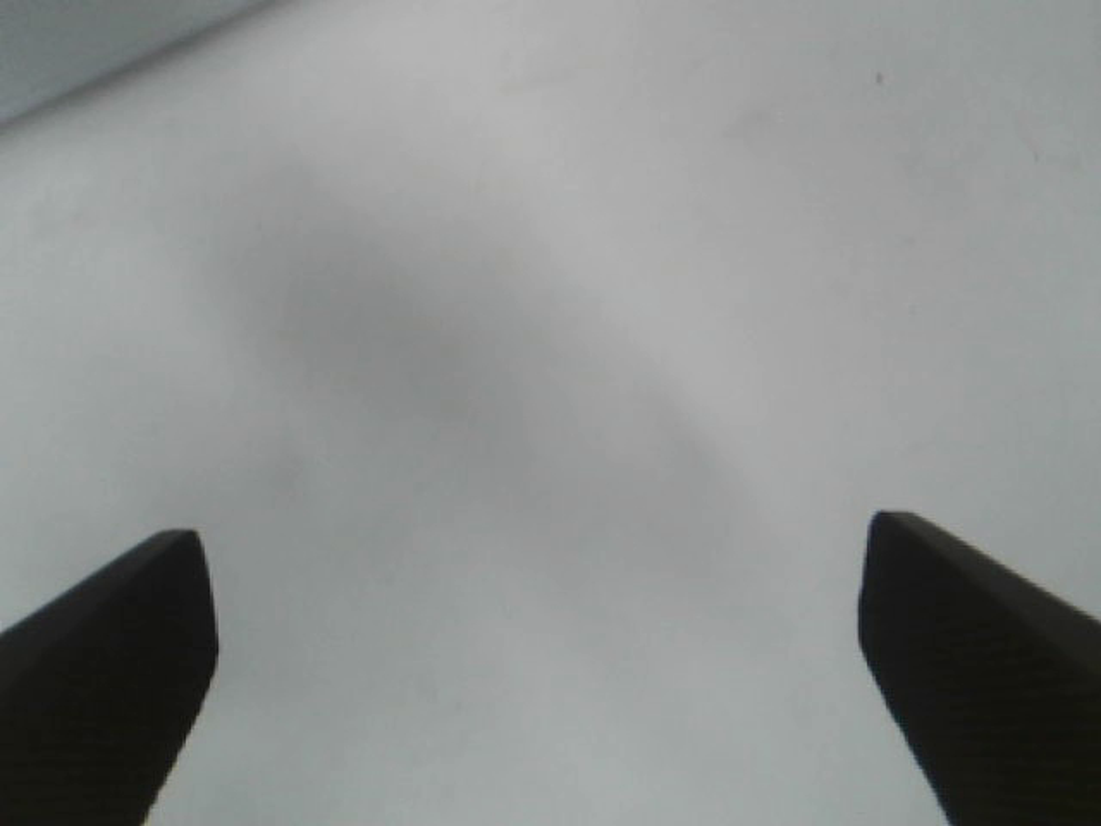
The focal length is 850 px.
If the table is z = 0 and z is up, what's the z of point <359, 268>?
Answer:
about 0.0 inches
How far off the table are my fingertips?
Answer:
about 4.2 inches
